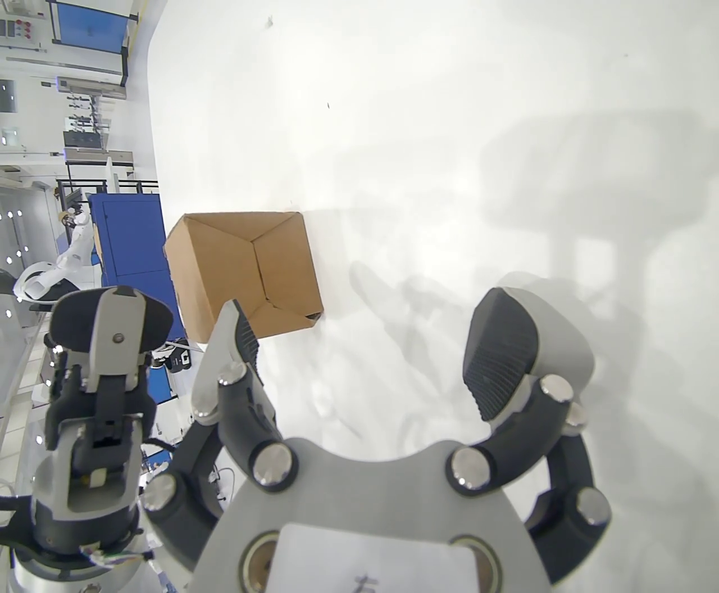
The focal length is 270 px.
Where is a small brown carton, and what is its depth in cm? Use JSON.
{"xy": [247, 271], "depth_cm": 16.8}
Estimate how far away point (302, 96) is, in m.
0.19
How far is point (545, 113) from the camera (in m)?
0.10
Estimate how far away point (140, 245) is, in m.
1.01
